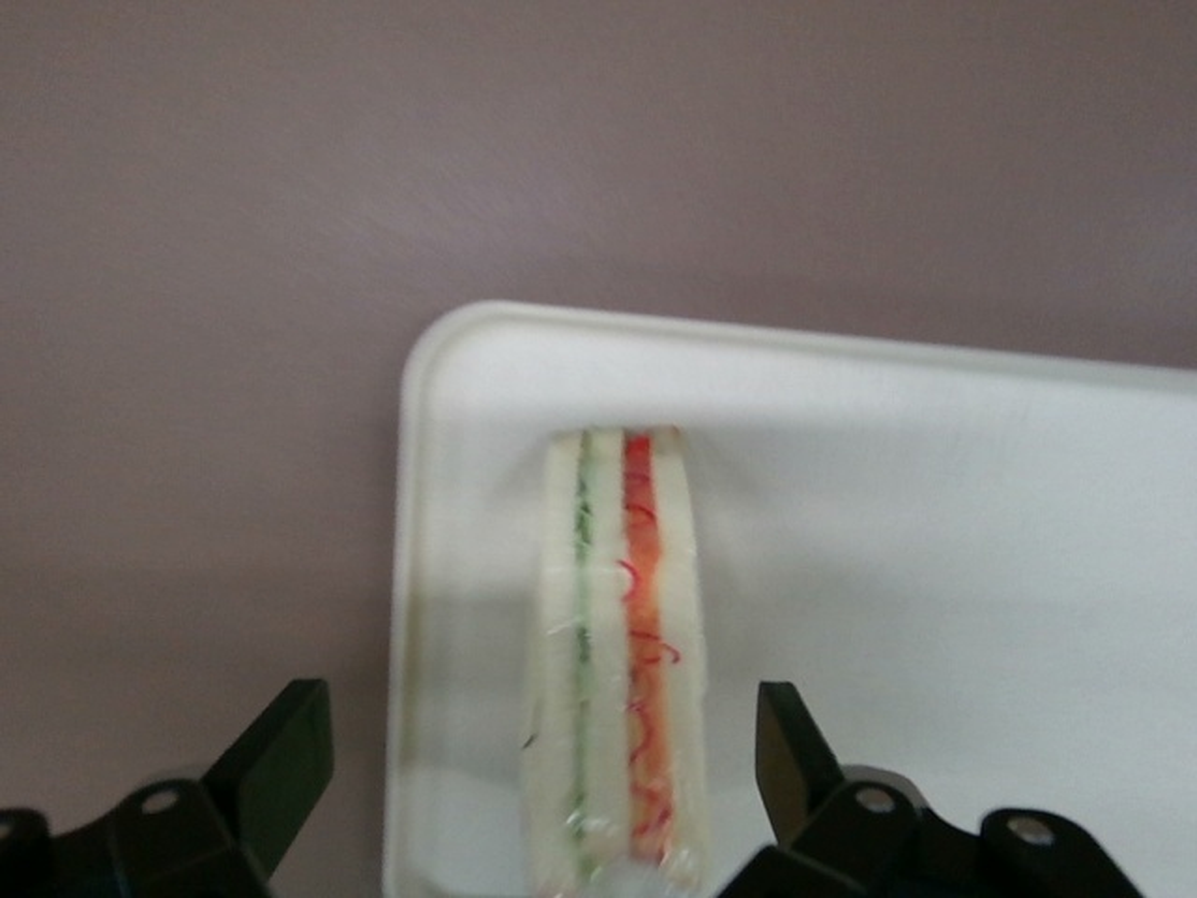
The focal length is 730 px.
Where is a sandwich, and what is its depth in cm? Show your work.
Position in the image: (620, 635)
Endpoints: (530, 663), (706, 661)
Apparent span = √((706 - 530)² + (663 - 661)²) = 176 px
Real span ≈ 5.4 cm
Depth = focal length × real span / apparent span = 730 × 5.4 / 176 = 22.4 cm
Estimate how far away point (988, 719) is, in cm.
30.2
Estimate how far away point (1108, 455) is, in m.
0.283
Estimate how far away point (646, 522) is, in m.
0.241
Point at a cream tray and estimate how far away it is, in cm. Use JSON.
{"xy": [934, 562], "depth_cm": 28.8}
